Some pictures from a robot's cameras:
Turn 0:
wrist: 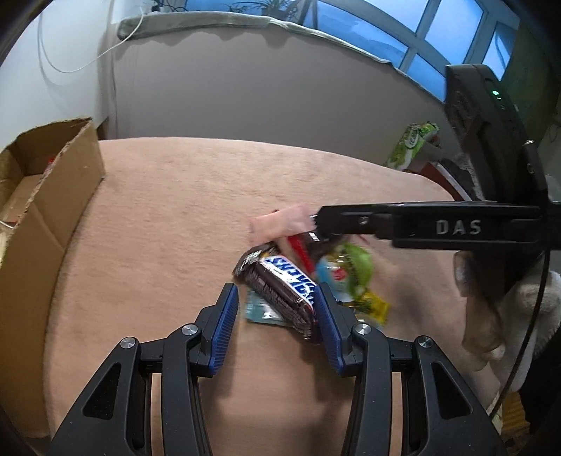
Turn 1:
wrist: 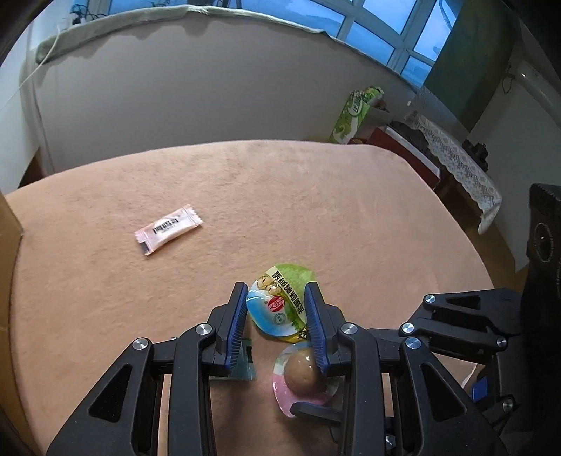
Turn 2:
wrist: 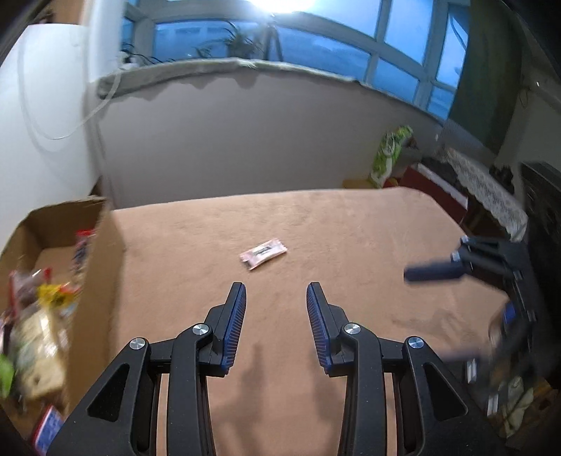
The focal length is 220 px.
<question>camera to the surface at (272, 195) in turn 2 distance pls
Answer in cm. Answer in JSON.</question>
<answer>{"answer_cm": 31.0}</answer>
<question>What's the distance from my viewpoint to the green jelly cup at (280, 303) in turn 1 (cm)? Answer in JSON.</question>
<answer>{"answer_cm": 11.6}</answer>
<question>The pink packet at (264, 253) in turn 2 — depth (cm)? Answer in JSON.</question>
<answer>{"answer_cm": 22.8}</answer>
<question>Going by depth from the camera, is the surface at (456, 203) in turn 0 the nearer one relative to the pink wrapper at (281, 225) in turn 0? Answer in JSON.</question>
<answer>{"answer": true}</answer>
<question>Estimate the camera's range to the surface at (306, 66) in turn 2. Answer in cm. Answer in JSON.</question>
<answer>{"answer_cm": 112.7}</answer>
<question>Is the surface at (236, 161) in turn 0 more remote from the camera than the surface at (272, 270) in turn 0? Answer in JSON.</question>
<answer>{"answer": true}</answer>
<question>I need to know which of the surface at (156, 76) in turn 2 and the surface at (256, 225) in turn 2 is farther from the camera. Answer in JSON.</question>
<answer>{"answer": "surface at (156, 76) in turn 2"}</answer>
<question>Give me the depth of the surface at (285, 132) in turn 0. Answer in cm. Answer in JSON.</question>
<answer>{"answer_cm": 67.5}</answer>
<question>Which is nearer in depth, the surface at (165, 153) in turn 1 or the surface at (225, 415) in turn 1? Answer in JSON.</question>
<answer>{"answer": "surface at (225, 415) in turn 1"}</answer>
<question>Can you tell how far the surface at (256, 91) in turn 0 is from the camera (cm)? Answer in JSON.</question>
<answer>{"answer_cm": 53.8}</answer>
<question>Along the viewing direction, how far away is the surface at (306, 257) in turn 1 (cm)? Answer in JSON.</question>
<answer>{"answer_cm": 16.5}</answer>
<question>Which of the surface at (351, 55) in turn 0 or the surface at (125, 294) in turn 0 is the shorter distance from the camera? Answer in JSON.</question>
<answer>{"answer": "surface at (125, 294) in turn 0"}</answer>
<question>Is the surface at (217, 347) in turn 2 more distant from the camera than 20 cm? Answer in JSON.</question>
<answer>{"answer": false}</answer>
